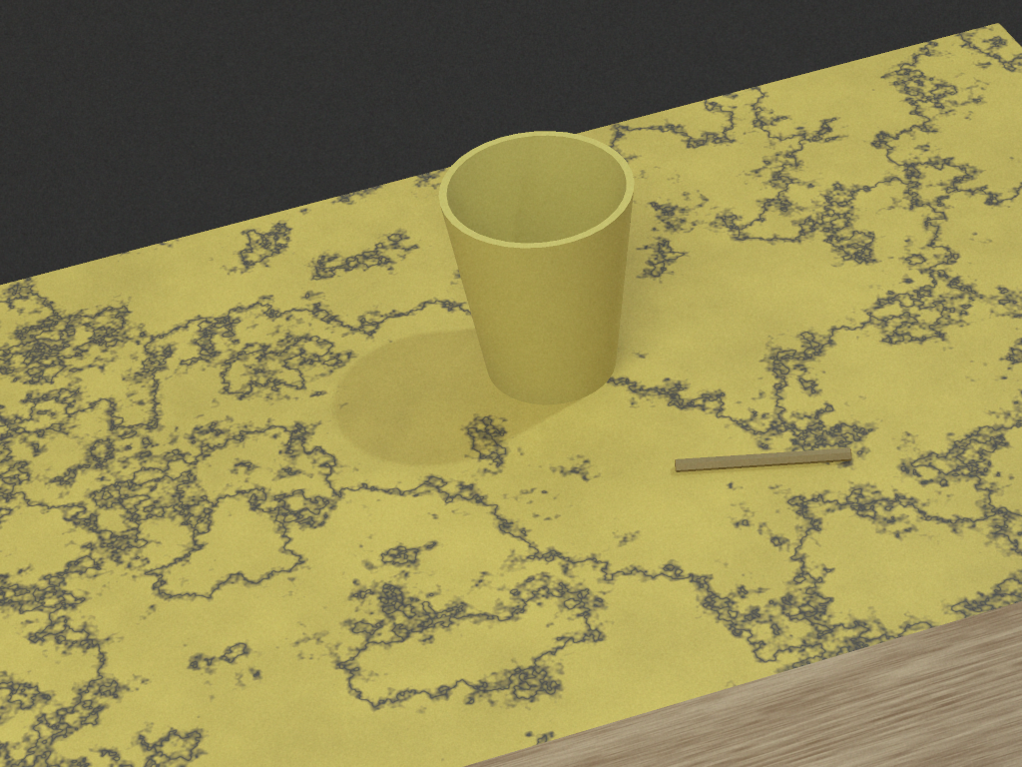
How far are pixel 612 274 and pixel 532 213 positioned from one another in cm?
5.9

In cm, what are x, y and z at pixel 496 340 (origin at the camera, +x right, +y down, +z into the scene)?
(-0.6, -1.7, 97.6)

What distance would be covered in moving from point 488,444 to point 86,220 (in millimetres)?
1788

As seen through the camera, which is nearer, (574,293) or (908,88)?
(574,293)

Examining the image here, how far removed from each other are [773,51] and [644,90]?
16.3cm

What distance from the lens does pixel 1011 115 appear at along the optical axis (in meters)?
1.12

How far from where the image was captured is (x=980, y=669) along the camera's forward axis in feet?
2.85

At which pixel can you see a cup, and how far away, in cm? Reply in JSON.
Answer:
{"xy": [545, 287], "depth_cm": 94.4}

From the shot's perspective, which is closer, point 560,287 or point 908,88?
point 560,287

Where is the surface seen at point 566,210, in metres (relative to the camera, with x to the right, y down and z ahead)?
(0.022, -0.070, 0.999)

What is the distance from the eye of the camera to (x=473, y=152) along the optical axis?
977 millimetres

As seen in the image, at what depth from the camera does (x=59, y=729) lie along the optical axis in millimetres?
882

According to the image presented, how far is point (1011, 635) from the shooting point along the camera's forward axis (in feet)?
2.88

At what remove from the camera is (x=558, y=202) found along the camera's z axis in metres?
1.00

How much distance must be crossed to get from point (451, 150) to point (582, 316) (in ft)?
5.90

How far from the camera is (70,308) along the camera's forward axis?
1.06 metres

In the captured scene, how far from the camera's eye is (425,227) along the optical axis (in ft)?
3.57
